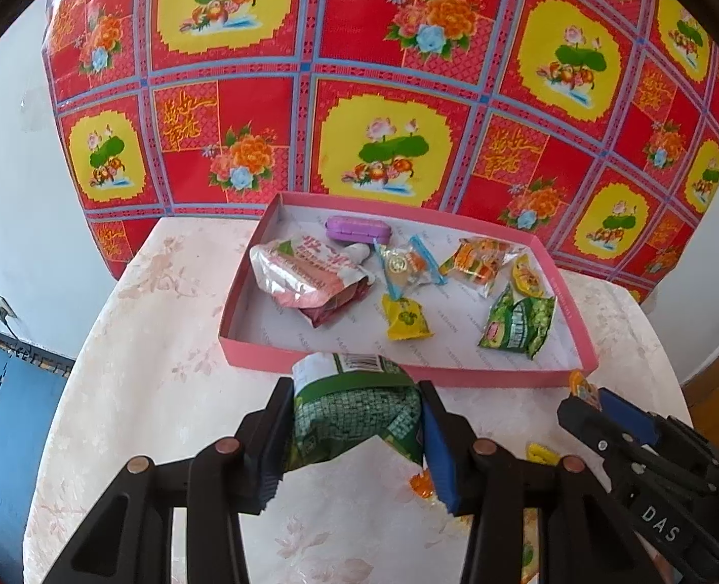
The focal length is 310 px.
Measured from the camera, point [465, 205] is 11.5 in away.
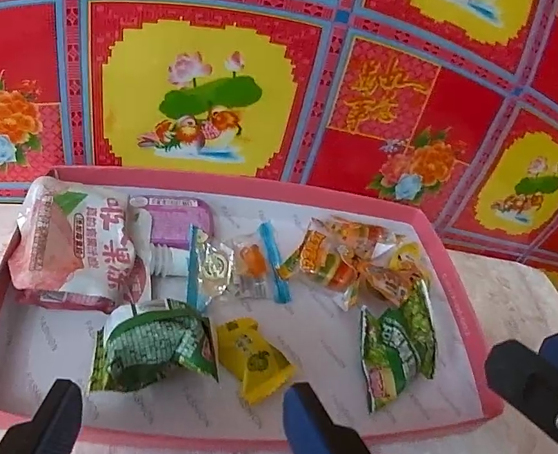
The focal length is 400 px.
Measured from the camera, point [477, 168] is 11.6 in away.
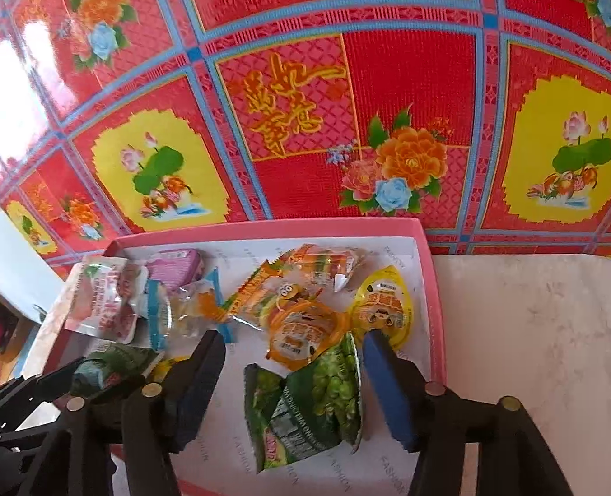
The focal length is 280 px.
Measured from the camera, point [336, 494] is 3.7 in away.
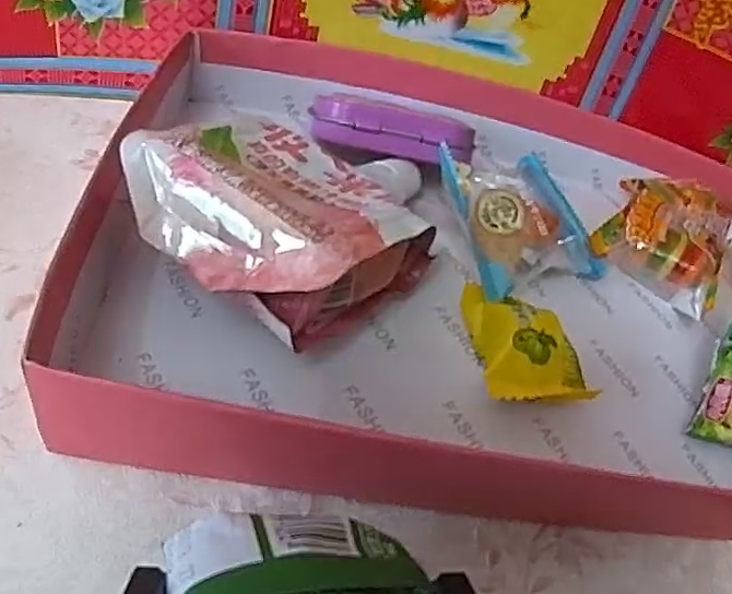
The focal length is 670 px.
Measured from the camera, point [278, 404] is 6.4 in away.
